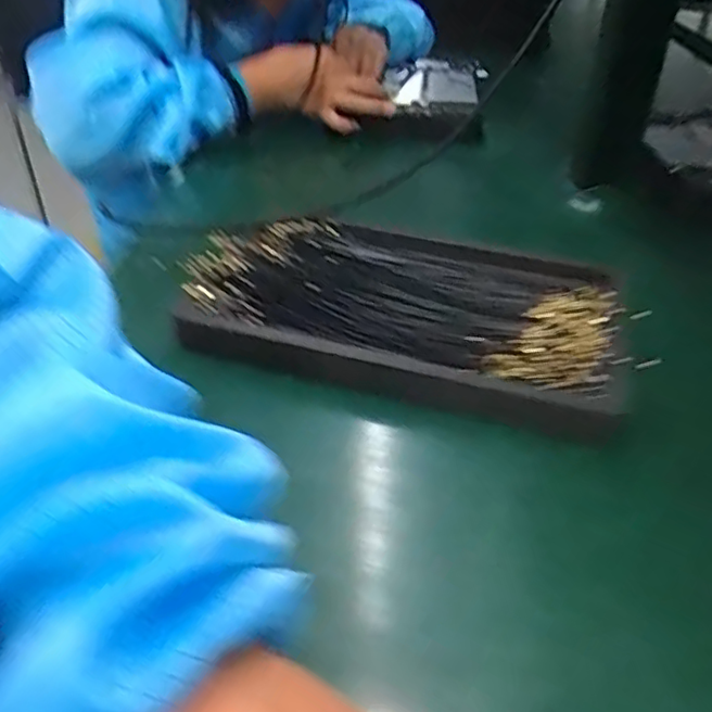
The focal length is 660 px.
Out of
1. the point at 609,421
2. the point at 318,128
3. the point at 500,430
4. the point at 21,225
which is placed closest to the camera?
the point at 21,225

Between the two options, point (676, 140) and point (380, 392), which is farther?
point (676, 140)

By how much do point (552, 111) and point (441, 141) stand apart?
276 millimetres

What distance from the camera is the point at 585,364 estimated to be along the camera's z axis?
0.356 meters

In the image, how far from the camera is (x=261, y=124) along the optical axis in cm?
66.9

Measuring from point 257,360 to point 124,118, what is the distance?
372 millimetres

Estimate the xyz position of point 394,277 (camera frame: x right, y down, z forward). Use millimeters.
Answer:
(25, -50, 423)

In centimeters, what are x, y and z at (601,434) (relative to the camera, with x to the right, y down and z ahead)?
(11.7, 3.7, 31.6)

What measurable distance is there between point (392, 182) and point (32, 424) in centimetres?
51.2

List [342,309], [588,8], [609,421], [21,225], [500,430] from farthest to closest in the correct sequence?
[588,8] → [342,309] → [500,430] → [609,421] → [21,225]

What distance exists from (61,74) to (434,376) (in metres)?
0.530

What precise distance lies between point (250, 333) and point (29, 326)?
134 mm

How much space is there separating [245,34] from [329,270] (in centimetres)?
47.9

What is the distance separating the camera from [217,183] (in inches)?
25.41

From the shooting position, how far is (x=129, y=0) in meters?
0.642

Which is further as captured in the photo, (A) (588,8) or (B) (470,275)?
(A) (588,8)

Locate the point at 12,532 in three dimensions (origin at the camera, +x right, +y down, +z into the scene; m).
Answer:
(-0.098, 0.050, 0.189)

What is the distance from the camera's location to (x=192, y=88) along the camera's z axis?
1.992 feet

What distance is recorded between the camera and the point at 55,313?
25.5 centimetres

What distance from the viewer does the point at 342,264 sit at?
43.5 centimetres

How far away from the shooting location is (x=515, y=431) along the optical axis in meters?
0.342

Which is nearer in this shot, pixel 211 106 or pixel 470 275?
pixel 470 275

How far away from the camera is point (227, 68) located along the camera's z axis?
0.648 meters
